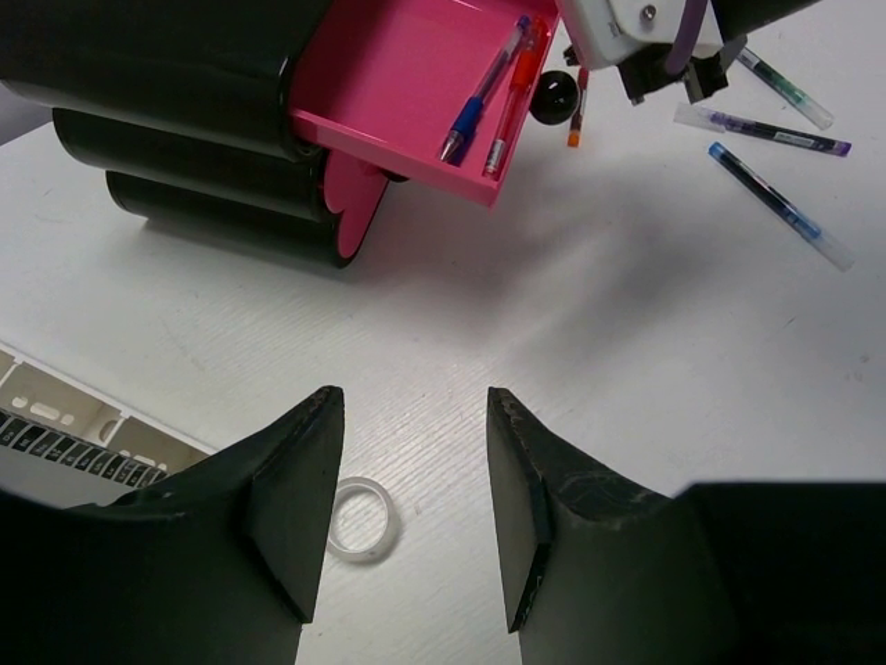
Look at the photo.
- As seen in the photo, which lies farther from the camera: the blue pen at column 810, row 232 or the black knob at column 555, row 100?
= blue pen
- Give me the width of the black knob at column 555, row 100, please. (Unit: inches) Leave out the unit.
= 1.0
- Tell me how far into the scene the drawer sits, measured from the camera. (Unit: inches) Leave out the unit.
= 13.1
